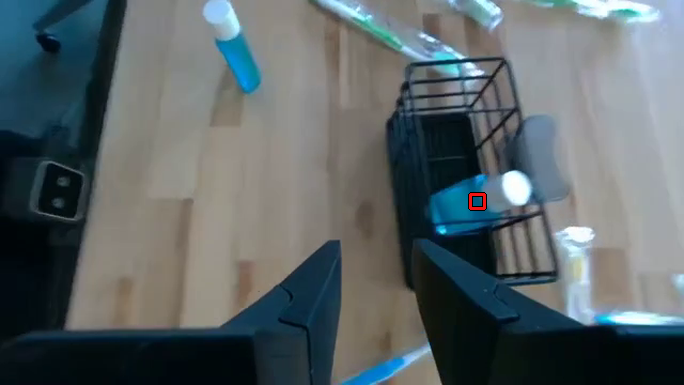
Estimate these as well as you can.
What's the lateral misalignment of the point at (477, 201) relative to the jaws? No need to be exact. right by 8 centimeters
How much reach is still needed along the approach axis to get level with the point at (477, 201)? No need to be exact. 13 centimeters
